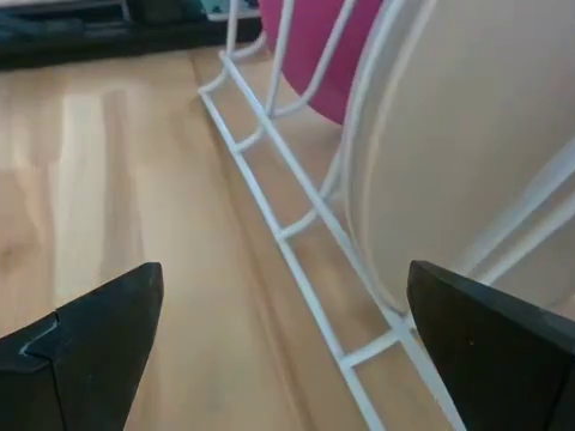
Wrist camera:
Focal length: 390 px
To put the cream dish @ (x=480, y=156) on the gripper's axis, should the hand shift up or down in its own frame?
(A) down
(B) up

(B)

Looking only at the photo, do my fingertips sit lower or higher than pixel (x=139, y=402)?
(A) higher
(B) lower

(A)

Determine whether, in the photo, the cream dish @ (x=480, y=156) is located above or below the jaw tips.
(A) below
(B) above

(B)

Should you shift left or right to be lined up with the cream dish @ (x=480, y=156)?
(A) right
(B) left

(A)

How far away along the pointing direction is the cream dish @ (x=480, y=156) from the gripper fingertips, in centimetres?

1.2 cm

